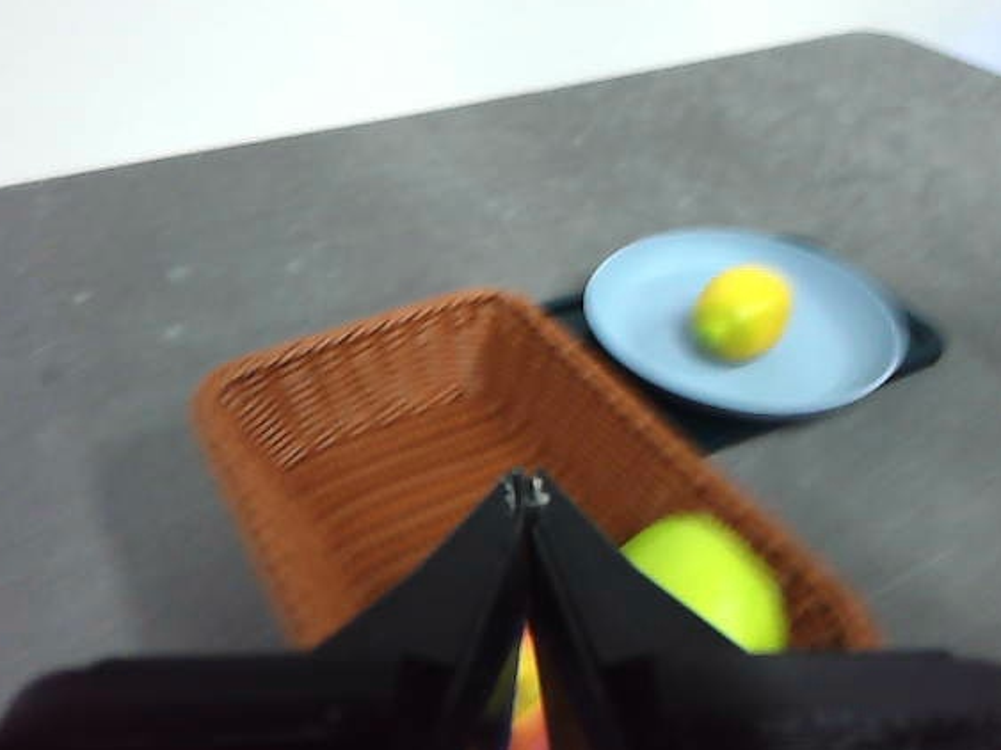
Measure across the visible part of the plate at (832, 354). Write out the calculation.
Actual size: about 20.2 cm
Edges: (594, 271), (895, 372)
Apparent size = sqrt((895 - 594)^2 + (372 - 271)^2) = 317 px
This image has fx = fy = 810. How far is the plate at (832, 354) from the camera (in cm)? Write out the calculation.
Depth = focal length * actual size / apparent size = 810 * 20.2 / 317 = 51.6 cm
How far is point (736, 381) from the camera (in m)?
0.513
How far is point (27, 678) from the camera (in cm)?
35.0
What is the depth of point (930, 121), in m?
0.871
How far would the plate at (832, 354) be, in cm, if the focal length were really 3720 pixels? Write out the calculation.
Depth = focal length * actual size / apparent size = 3720 * 20.2 / 317 = 237.0 cm
